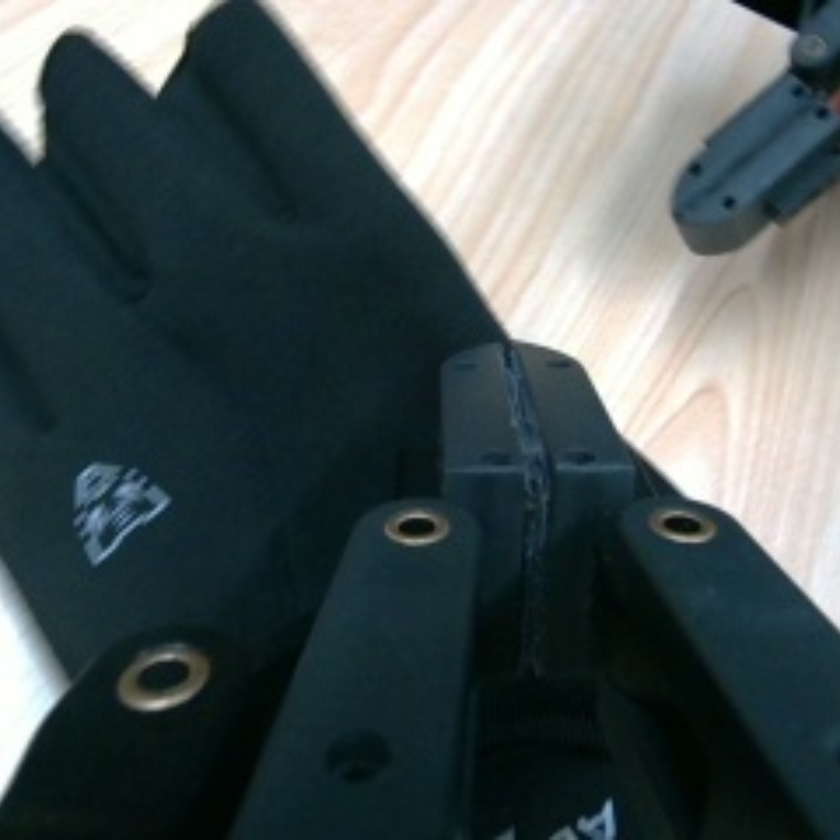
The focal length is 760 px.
(1) Judging by the image, how wide do you think the small pale patterned logo is (millimeters)? Roughly is fine. Number only.
Solution: 15
(2) Range to the small pale patterned logo (millimeters)? Roughly is fine. Number only.
Solution: 138
(3) Length of the straight line joining the glove at (145,400) and the small pale patterned logo at (120,509) (millimeters)? Roughly is fine. Number only.
Solution: 26
